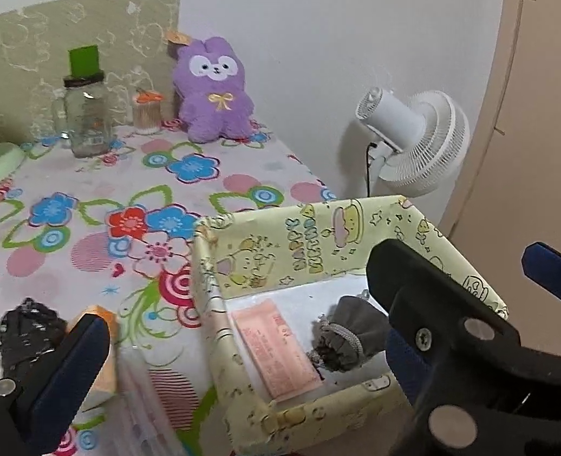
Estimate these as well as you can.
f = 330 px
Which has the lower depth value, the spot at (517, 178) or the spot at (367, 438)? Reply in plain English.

The spot at (367, 438).

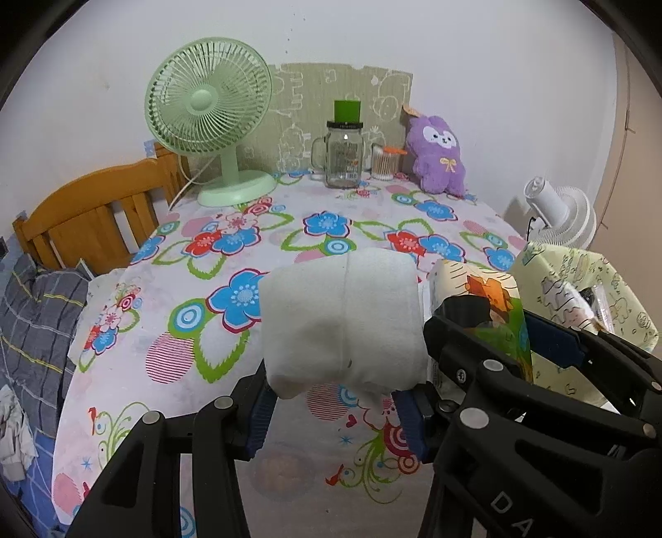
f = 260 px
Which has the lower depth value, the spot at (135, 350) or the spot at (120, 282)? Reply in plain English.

The spot at (135, 350).

